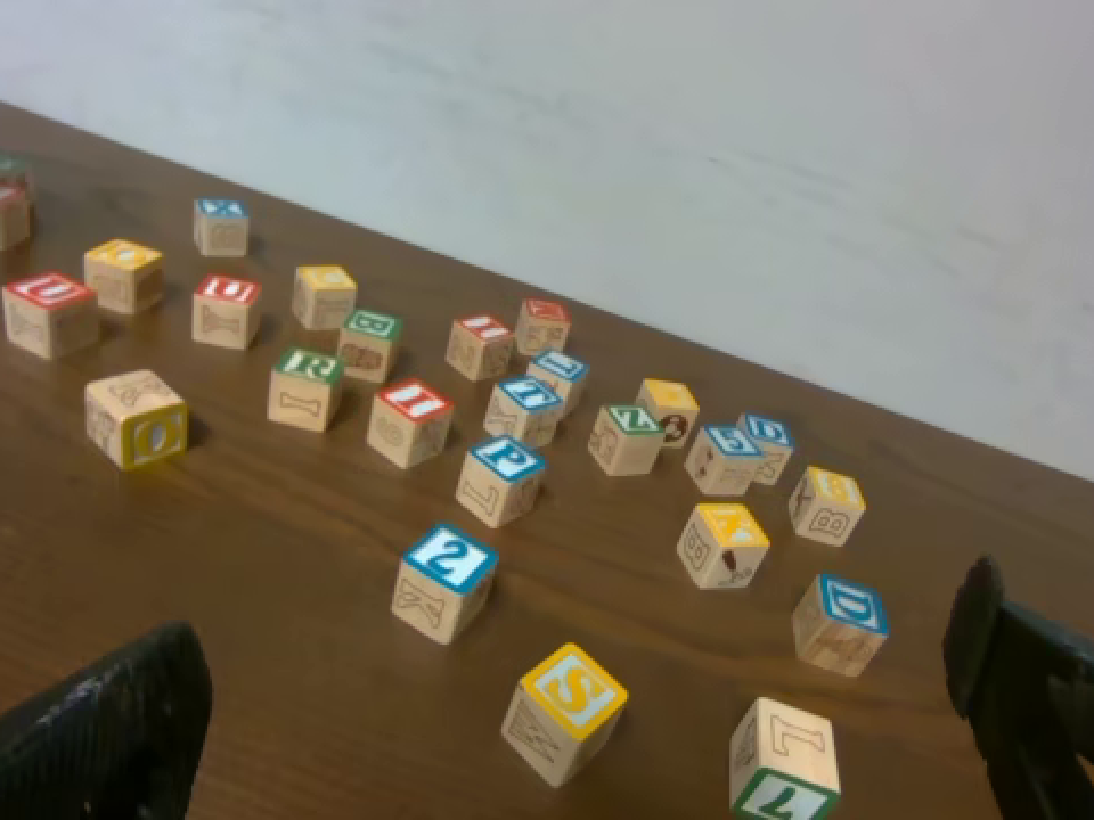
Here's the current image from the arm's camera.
> If one arm comes in from the left edge of the photo and another from the right, which arm is farther from the butterfly block located at [842, 629], left or right?
left
> Suppose wrapping paper unrolled sideways across the frame reached the cube located at [133, 406] first and the butterfly block located at [842, 629] second. Which edge, right or left, did it start at?
left
